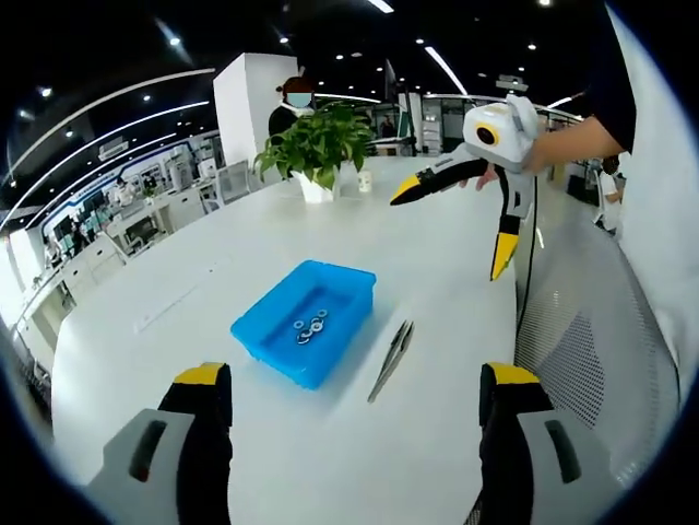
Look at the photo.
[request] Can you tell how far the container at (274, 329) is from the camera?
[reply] 299 mm
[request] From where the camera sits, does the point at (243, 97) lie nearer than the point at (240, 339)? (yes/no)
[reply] No
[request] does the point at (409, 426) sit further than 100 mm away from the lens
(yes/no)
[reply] Yes
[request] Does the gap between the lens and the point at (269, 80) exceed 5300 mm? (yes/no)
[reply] No
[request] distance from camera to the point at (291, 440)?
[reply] 172 mm
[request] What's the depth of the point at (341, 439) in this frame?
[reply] 173 mm
